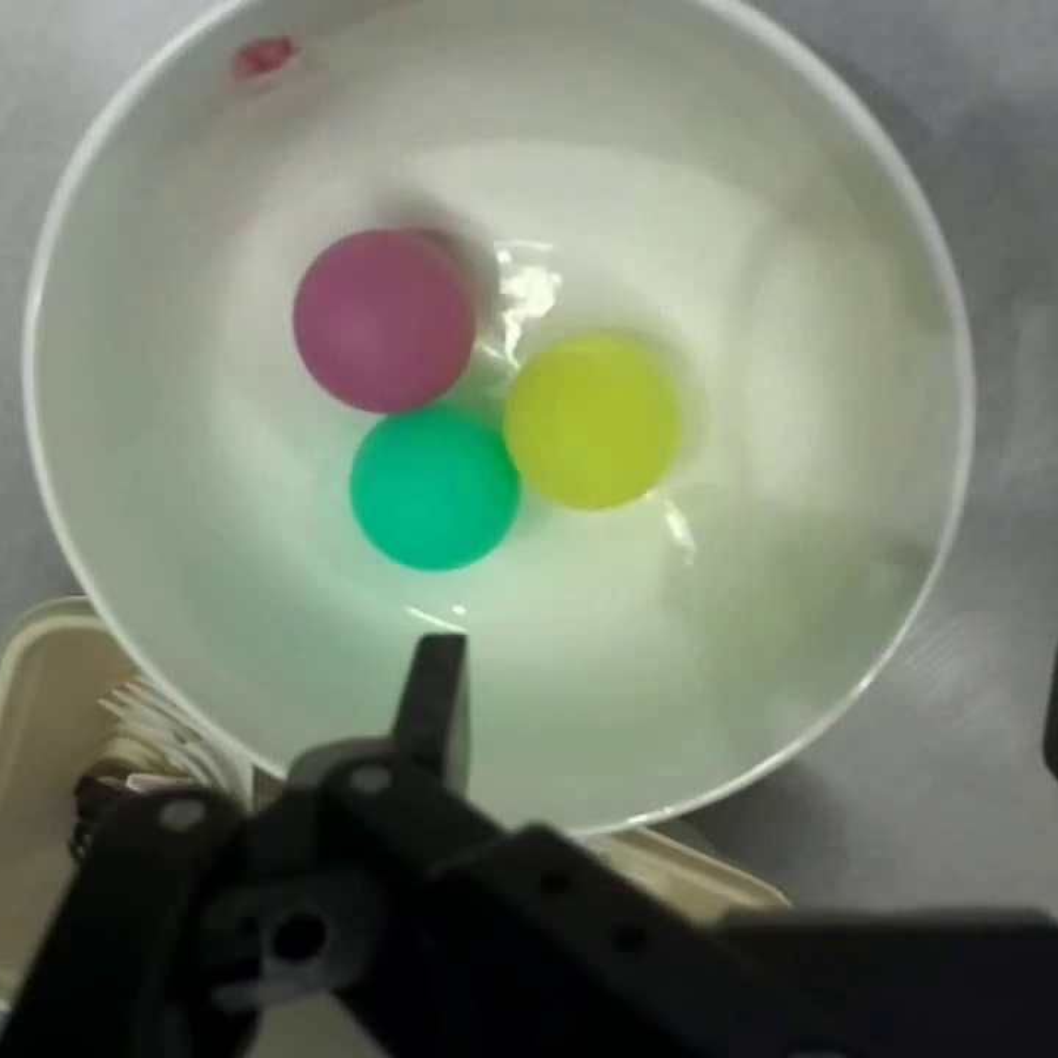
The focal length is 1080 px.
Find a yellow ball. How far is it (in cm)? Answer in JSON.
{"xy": [591, 420], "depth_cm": 23.8}
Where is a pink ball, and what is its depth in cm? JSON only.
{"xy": [384, 321], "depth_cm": 22.6}
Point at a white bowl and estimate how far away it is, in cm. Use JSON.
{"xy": [219, 484], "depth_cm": 25.2}
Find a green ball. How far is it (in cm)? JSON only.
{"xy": [434, 490], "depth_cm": 23.9}
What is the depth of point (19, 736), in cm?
28.4
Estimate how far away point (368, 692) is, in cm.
25.7
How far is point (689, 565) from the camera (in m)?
0.264
